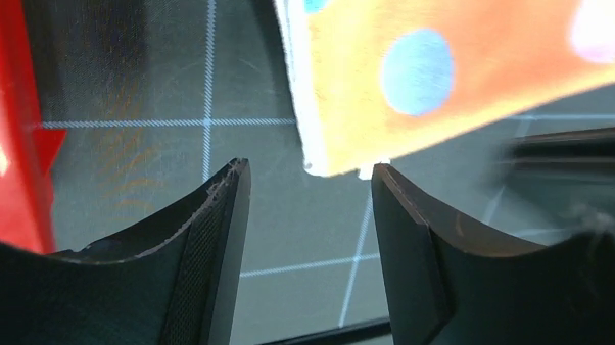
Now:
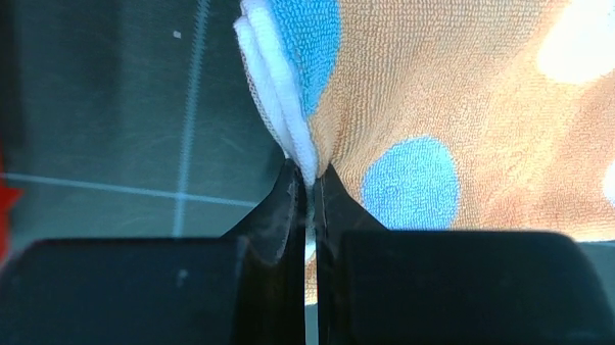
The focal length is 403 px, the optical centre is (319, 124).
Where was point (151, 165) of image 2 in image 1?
[179, 95]
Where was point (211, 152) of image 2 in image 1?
[232, 74]
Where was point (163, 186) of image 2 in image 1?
[191, 114]
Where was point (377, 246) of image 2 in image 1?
on the gripper
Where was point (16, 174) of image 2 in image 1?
[52, 121]
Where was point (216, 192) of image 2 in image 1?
[238, 113]
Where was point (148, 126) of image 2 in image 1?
[173, 55]
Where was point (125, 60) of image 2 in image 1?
out of view
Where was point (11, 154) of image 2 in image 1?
[46, 101]
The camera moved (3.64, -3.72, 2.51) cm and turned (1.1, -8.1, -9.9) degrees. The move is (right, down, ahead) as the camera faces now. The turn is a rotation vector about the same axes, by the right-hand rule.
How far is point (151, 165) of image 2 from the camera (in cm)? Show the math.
In image 1: (179, 95)
Lens distortion: small
With the camera's turn undone = (179, 95) rotated by (-1.1, 8.1, 9.9) degrees = (246, 86)
Shift in x = 246 − 151 = 95 px
Pixels from centre = 246 − 319 = -73 px
Depth = (focal length × move right − pixels from centre × move ahead) ÷ shift = (403 × 3.64 − (-73) × 2.51) ÷ 95 = (1466.92 − (-183.23)) ÷ 95 = 1650.15 ÷ 95 = 17.4 cm
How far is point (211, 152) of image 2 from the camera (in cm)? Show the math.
In image 1: (232, 74)
Lens distortion: small
With the camera's turn undone = (232, 74) rotated by (-1.1, 8.1, 9.9) degrees = (299, 74)
Shift in x = 299 − 211 = 88 px
Pixels from centre = 299 − 319 = -20 px
Depth = (focal length × move right − pixels from centre × move ahead) ÷ shift = (403 × 3.64 − (-20) × 2.51) ÷ 88 = (1466.92 − (-50.2)) ÷ 88 = 1517.12 ÷ 88 = 17.2 cm
